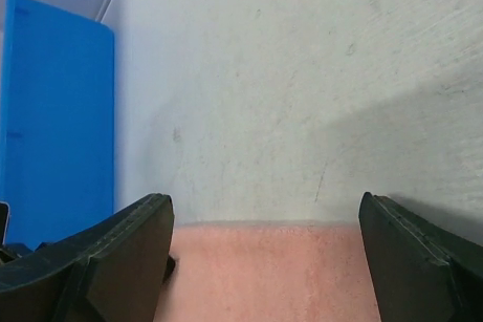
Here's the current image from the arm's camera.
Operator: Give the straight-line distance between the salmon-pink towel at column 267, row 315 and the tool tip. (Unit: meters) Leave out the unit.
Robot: 0.092
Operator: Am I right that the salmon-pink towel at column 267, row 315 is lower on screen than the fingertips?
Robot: yes
